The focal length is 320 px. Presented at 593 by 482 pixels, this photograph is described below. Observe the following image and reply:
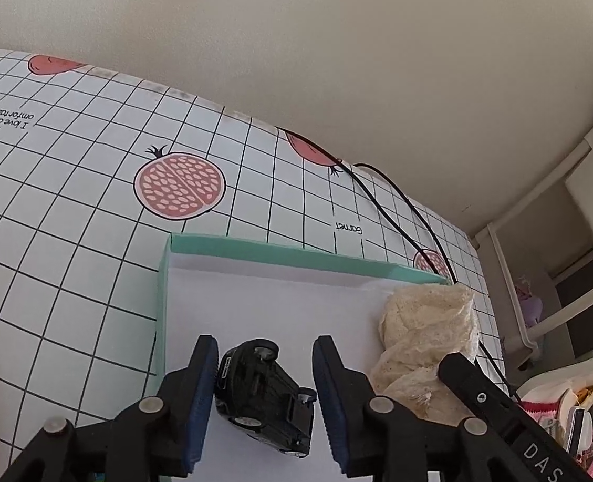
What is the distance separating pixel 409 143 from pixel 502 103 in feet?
0.494

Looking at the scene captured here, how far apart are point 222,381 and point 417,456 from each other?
8.9 cm

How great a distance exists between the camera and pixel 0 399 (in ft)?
0.286

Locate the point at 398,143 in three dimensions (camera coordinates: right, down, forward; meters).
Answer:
(0.138, -0.131, 0.404)

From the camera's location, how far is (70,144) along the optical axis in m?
0.185

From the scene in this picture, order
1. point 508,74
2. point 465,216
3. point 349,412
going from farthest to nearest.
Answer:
point 465,216
point 508,74
point 349,412

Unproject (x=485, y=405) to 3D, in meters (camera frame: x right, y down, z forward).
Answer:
(0.096, 0.078, 0.125)

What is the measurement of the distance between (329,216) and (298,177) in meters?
0.045

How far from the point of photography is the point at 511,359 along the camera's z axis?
0.359m

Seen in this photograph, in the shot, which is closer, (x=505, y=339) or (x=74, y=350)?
(x=74, y=350)

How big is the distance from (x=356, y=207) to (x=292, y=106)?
15.9 cm

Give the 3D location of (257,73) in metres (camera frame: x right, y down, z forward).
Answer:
(-0.041, -0.195, 0.338)

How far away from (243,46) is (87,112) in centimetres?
18.8

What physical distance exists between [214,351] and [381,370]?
135 mm

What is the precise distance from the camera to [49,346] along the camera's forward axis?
0.116 metres

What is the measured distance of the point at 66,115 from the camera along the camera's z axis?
0.197m

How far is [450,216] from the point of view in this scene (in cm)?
49.3

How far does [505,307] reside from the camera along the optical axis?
0.394 metres

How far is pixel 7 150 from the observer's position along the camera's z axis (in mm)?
154

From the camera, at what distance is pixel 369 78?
1.116ft

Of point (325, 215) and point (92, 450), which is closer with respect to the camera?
point (92, 450)

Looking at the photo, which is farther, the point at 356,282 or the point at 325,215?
the point at 325,215

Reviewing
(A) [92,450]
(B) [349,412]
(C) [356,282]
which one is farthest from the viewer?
(C) [356,282]
